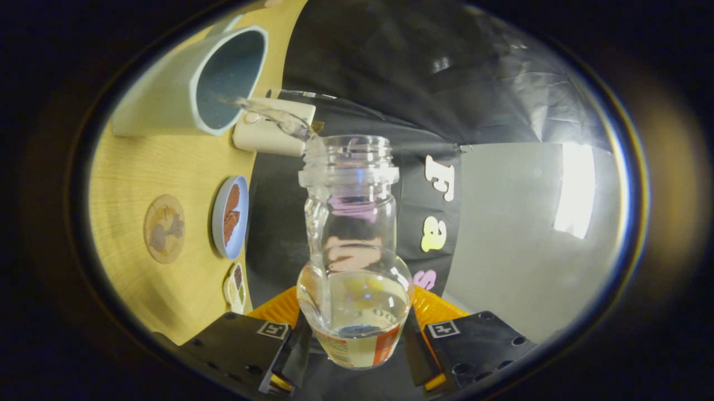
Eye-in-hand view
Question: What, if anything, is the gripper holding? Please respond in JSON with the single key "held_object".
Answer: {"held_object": "clear bottle"}

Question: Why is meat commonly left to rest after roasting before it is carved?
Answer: Resting allows the juices to redistribute so that the meat remains moist when it is carved.

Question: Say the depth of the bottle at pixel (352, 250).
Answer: 81mm

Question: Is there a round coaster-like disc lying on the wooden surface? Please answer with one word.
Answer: Yes

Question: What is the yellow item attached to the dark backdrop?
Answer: It is a cut-out of the lowercase letter "a".

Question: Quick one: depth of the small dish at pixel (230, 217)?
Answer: 302mm

